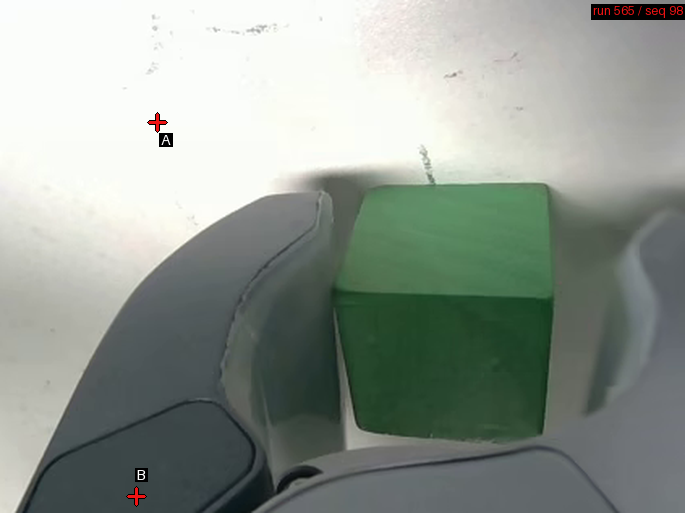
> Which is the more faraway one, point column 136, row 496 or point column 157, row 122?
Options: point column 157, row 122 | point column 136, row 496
point column 157, row 122
